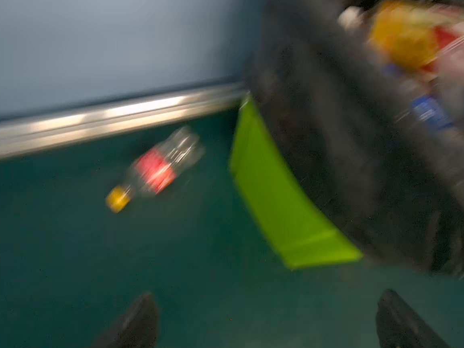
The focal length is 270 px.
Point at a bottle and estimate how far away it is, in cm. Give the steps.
Pixel: (178, 152)
Opposite edges: (141, 156), (165, 186)
Span in the image = sqrt((165 - 141)**2 + (186 - 156)**2) = 38 px
Actual span ~ 5.7 cm
Distance from the camera = focal length * actual span / span in the image = 270 * 5.7 / 38 = 40.5 cm
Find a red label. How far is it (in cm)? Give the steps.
Pixel: (156, 172)
Opposite edges: (144, 154), (167, 185)
Span in the image = sqrt((167 - 144)**2 + (185 - 154)**2) = 39 px
Actual span ~ 5.8 cm
Distance from the camera = focal length * actual span / span in the image = 270 * 5.8 / 39 = 40.2 cm
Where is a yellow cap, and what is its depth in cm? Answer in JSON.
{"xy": [116, 200], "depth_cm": 42.5}
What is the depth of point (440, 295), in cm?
52.1
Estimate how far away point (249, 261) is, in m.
0.451
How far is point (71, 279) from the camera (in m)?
0.375
